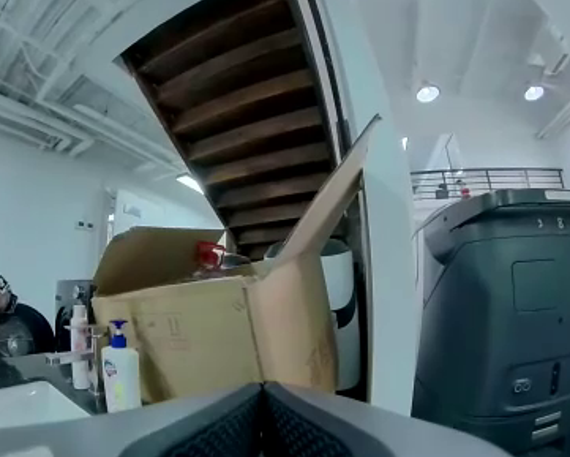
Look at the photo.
Prompt: Is the spot at pixel column 337, row 307 in excess of 0.7 metres from the lens? True or false?
Response: true

Prompt: Need the farther of the spot at pixel column 176, row 315 and the spot at pixel column 485, row 260 from the camera.
Response: the spot at pixel column 485, row 260

Prompt: the depth at the spot at pixel column 209, row 184?
Response: 2.15 metres

Prompt: Find the distance between the spot at pixel column 90, row 187 and the camera.
Response: 2.20 metres

Prompt: Along the viewing direction, how far away is the spot at pixel column 128, row 147?
Response: 2.20 metres

Prompt: What's the depth to the spot at pixel column 261, row 151?
Response: 1.98 metres

